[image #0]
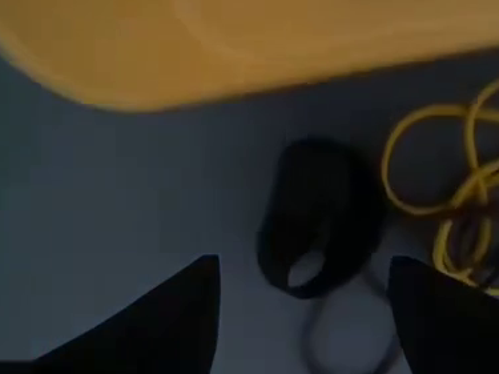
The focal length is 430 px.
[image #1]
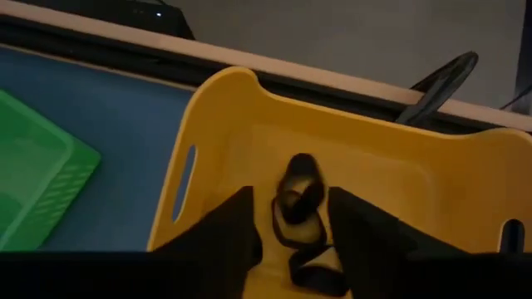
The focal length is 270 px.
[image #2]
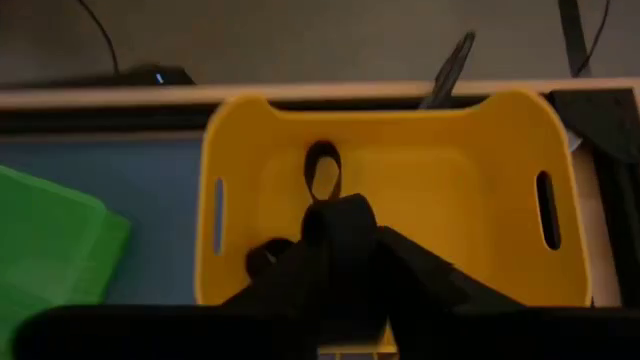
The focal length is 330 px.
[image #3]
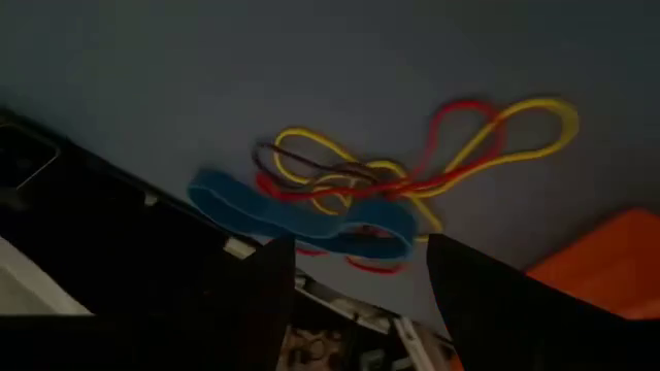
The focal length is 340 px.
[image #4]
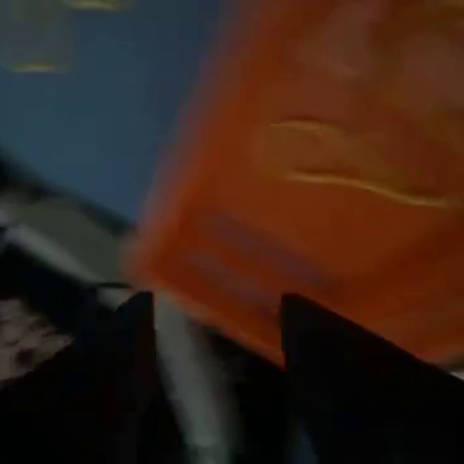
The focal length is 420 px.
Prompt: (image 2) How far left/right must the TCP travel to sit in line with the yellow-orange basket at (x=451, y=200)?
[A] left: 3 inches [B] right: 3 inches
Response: [B] right: 3 inches

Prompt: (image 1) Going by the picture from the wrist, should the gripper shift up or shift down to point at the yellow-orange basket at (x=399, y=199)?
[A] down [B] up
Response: [A] down

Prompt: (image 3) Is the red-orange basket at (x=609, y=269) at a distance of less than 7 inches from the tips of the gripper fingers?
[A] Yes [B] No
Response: [A] Yes

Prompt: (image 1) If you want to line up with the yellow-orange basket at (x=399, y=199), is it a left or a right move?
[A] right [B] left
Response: [A] right

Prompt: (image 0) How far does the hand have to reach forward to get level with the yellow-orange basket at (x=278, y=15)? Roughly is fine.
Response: 2 inches

